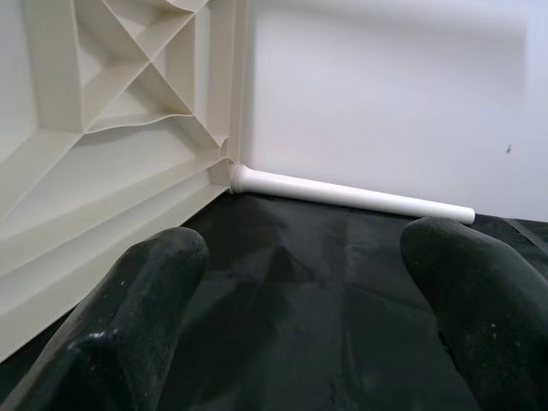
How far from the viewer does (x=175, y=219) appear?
1.236 feet

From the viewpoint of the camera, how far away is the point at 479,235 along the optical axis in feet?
0.263

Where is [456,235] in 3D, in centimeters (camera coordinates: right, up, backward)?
(4.4, -0.8, -8.3)

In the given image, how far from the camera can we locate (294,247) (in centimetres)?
43.1

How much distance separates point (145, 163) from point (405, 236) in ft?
0.863

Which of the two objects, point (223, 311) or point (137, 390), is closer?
point (137, 390)

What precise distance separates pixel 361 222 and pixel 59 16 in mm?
458

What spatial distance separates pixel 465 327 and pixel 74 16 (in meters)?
0.201

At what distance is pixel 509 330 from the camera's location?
62 mm

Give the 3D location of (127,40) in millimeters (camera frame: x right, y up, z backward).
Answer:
(-93, 101, -218)

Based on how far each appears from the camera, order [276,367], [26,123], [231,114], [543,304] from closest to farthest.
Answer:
[543,304] → [26,123] → [276,367] → [231,114]

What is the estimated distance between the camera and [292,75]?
531 mm

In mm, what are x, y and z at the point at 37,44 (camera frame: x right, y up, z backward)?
(-116, 77, -170)

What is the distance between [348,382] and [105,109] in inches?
9.34

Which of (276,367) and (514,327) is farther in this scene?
(276,367)

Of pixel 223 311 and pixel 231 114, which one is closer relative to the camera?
pixel 223 311

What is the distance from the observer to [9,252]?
0.190 meters

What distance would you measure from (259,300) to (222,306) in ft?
0.121

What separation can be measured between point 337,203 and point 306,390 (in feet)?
1.203

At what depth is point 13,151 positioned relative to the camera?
173 millimetres

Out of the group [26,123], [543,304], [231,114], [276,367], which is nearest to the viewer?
[543,304]

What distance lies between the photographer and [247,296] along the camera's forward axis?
1.073 feet

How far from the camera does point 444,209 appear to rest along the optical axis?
0.557 m
